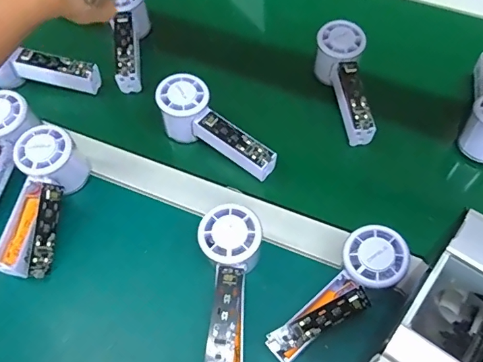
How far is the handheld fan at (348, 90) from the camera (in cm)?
53.2
